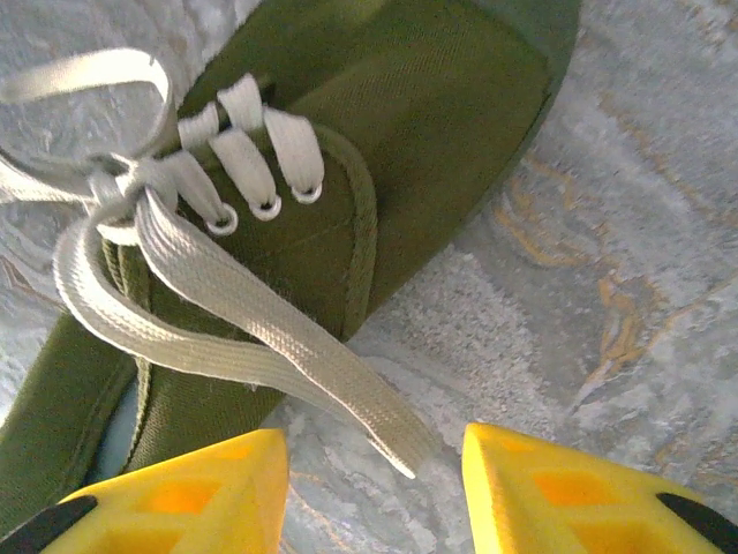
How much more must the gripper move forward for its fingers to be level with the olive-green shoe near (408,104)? Around 0.060 m forward.
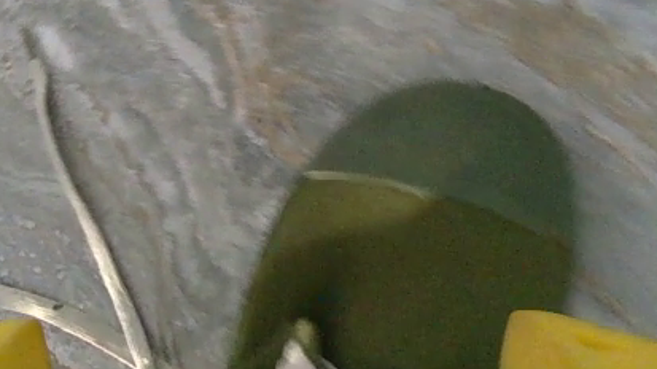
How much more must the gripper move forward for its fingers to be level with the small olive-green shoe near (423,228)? Around 0.090 m forward.
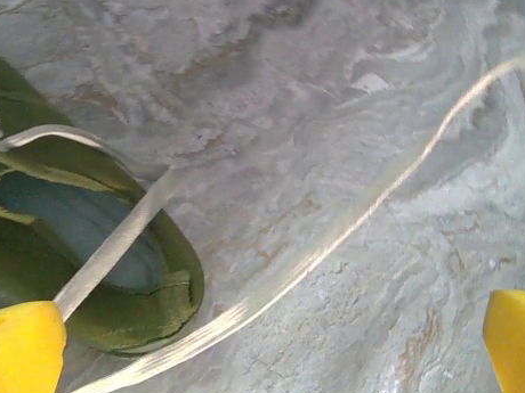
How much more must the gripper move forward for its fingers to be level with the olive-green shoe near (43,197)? Around 0.129 m forward.
